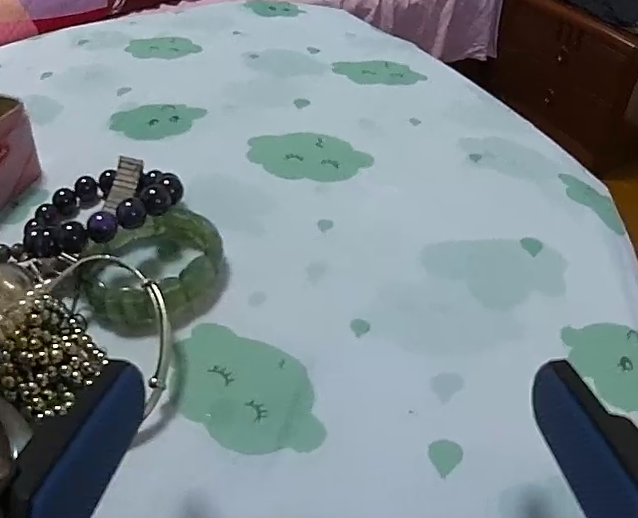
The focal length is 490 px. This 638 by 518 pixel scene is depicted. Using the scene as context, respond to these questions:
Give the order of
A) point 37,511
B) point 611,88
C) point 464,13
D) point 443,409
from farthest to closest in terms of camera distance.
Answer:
point 464,13 > point 611,88 > point 443,409 > point 37,511

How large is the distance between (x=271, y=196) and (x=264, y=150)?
4.1 centimetres

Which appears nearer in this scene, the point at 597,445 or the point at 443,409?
the point at 597,445

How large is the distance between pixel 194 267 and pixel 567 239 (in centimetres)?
17.6

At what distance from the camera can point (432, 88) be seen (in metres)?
0.331

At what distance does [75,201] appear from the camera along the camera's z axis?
0.231m

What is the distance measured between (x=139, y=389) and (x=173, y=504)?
0.053m

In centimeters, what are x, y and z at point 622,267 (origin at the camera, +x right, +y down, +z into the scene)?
(15.2, 0.7, 21.2)

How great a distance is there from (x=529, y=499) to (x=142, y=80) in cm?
35.1

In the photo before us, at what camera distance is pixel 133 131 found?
0.936 ft

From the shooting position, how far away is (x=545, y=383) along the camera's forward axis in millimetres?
101

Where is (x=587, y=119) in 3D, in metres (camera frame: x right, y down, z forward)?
(0.812, -0.414, 1.278)

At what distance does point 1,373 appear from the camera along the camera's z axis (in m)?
0.145

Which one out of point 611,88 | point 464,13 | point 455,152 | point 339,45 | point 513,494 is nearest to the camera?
point 513,494

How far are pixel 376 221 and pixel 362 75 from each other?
0.520ft

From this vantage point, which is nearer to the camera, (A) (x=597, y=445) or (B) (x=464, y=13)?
(A) (x=597, y=445)

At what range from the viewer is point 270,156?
27.0 cm

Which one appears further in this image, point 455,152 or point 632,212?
point 632,212

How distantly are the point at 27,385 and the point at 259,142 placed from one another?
0.614 feet

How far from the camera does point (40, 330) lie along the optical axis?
15.8 cm

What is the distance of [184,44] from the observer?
1.222ft

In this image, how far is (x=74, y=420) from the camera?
8.4cm

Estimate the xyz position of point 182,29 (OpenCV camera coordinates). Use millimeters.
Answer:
(-125, -205, 395)
